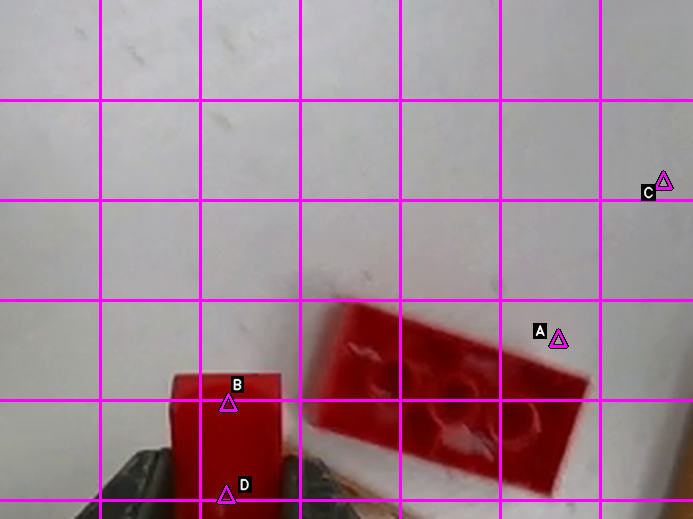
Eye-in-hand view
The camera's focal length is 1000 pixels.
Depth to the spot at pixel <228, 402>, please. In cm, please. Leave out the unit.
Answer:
14.0
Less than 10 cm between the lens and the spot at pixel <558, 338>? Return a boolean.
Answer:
False
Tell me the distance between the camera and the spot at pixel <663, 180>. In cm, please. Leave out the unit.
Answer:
27.8
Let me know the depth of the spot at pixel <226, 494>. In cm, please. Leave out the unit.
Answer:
14.0
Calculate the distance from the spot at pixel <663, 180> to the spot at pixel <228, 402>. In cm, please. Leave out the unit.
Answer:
17.6
